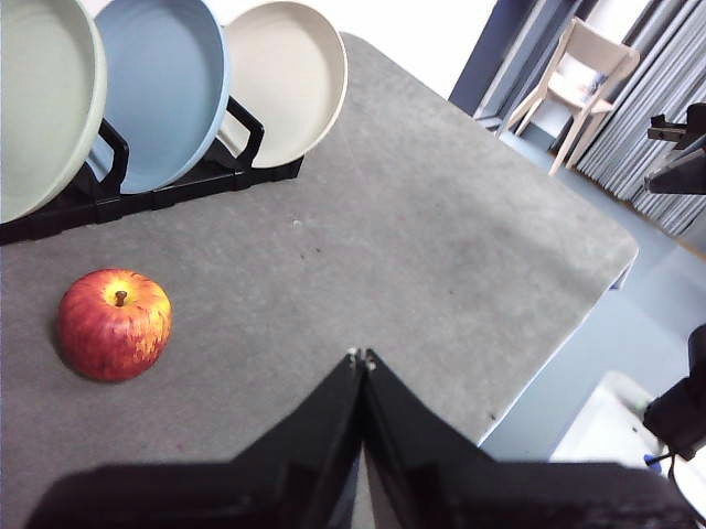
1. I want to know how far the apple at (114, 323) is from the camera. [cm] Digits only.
33.6
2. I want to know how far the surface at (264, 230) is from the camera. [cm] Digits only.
55.0
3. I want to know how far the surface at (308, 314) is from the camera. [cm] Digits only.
48.3
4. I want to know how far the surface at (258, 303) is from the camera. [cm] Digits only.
47.1
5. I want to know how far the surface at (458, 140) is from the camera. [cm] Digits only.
94.5
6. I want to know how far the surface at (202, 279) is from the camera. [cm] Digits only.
46.7
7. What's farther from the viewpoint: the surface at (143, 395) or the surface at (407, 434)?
surface at (143, 395)
